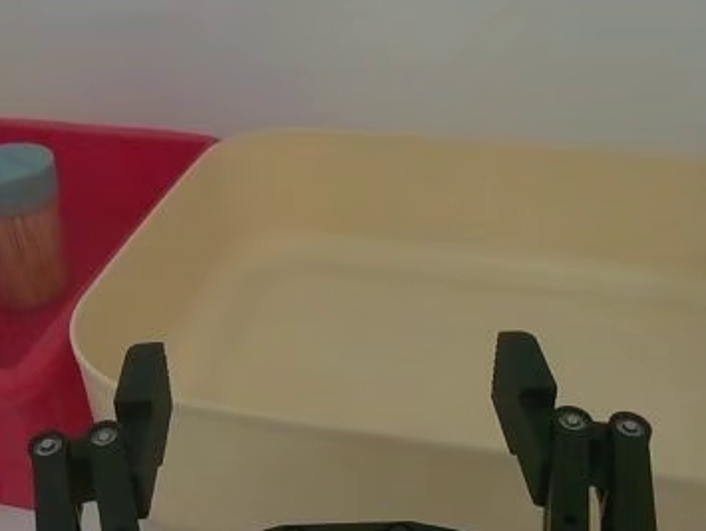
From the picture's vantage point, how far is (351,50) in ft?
1.64

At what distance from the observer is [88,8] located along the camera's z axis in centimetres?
51.7

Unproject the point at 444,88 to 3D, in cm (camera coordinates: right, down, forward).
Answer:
(5.9, -11.5, 50.4)

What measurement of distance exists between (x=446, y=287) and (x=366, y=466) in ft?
0.75

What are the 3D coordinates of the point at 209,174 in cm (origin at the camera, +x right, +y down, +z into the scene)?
(-7.9, -5.1, 42.5)

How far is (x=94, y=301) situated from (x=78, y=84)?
30.0 cm

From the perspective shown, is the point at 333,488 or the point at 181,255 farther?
the point at 181,255

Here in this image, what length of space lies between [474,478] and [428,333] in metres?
0.20

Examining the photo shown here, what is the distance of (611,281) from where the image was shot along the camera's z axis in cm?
47.3

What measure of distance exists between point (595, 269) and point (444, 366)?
0.12 m

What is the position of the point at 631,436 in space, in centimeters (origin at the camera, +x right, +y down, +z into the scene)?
(5.1, 3.1, 15.1)

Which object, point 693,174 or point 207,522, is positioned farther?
point 693,174

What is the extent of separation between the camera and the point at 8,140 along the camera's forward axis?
0.48m

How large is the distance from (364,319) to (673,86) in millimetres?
235

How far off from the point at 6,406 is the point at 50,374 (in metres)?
0.02

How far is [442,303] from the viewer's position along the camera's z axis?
455 millimetres

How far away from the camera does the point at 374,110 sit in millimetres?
521

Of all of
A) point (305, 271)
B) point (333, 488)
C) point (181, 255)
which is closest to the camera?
point (333, 488)

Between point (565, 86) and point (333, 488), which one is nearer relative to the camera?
point (333, 488)

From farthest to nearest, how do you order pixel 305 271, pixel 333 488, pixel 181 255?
1. pixel 305 271
2. pixel 181 255
3. pixel 333 488

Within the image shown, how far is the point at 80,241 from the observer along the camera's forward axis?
1.588 feet

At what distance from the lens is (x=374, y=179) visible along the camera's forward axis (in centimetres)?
47.5

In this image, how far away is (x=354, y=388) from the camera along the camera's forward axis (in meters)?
0.40
